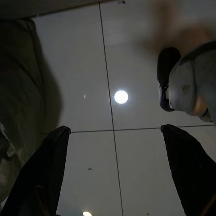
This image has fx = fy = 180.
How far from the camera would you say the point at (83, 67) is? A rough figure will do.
About 63 cm.
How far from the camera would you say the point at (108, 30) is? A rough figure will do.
About 58 cm.
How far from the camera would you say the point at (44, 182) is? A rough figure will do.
About 7 cm.
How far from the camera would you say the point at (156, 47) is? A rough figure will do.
About 58 cm.
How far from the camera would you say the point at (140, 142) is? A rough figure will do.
About 69 cm.
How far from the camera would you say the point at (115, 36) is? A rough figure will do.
About 59 cm.
